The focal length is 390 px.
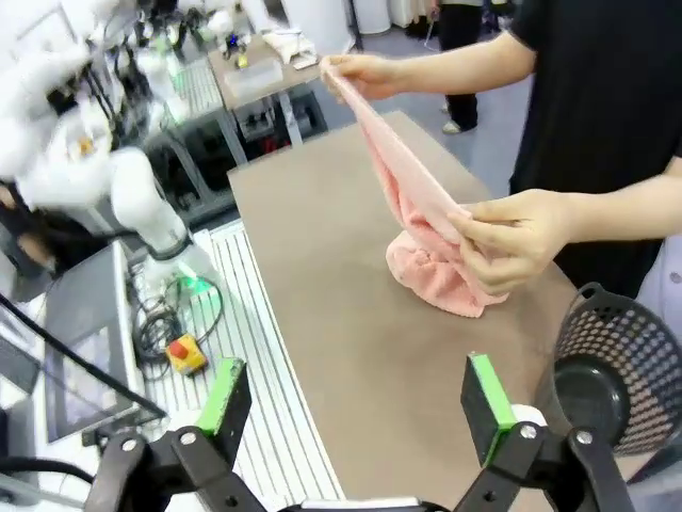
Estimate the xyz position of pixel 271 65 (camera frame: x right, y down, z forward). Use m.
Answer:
(-0.369, -1.021, 1.806)

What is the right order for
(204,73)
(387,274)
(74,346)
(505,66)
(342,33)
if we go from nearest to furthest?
(505,66), (387,274), (74,346), (204,73), (342,33)

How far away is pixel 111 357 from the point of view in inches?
35.59

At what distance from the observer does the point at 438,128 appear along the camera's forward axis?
253.9 cm

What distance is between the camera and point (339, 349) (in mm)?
736

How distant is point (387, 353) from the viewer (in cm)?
71.6

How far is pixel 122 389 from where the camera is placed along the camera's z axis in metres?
0.65

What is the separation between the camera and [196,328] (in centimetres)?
99.1

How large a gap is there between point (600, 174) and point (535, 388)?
0.40 m

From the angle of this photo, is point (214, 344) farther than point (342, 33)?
No

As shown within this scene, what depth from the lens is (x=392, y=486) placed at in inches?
22.30

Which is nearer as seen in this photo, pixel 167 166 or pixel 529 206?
pixel 529 206

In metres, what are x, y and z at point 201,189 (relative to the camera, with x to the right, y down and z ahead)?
(-0.854, -0.447, 2.223)

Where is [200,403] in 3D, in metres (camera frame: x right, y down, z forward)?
(-0.343, 0.341, 0.855)

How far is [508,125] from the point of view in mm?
2479

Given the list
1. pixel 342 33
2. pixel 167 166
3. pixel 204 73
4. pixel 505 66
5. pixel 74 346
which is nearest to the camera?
pixel 505 66

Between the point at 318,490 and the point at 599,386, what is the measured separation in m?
0.59

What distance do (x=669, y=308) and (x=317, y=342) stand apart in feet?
6.14

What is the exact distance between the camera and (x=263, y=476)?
0.73 m

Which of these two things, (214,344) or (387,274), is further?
(214,344)

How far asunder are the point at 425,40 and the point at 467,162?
6.269ft

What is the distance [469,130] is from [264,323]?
7.050ft

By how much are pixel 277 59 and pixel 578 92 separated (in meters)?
1.82
